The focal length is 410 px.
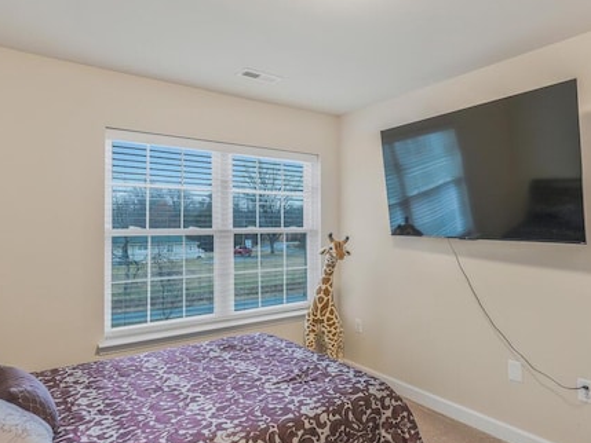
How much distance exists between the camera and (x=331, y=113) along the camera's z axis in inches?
154

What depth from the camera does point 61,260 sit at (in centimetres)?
279

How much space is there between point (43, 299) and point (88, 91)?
1.37 meters

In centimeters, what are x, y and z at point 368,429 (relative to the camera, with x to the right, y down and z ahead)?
(35, 98, 191)

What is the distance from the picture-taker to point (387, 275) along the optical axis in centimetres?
345

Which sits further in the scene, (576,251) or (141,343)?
(141,343)

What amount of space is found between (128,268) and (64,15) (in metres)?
1.66

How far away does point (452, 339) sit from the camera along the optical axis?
9.47 feet

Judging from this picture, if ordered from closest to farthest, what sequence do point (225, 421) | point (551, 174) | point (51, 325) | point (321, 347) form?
point (225, 421) < point (551, 174) < point (51, 325) < point (321, 347)

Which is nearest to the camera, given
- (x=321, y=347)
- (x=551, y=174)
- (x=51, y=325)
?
(x=551, y=174)

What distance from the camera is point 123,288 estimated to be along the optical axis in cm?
310

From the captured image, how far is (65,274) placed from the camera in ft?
9.20

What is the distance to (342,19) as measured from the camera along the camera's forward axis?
2112mm

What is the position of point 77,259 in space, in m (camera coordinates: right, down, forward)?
(-1.41, 0.25, 2.85)

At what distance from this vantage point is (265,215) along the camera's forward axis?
12.2ft

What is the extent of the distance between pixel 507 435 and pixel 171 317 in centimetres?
250

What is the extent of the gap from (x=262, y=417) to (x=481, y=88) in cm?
242

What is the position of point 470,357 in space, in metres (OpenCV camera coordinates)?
(1.22, 0.94, 2.76)

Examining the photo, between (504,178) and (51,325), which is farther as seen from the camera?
(51,325)

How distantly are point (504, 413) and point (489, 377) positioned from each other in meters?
0.23

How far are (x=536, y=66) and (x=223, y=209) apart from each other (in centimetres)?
248

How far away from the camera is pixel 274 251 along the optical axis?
3.78 meters
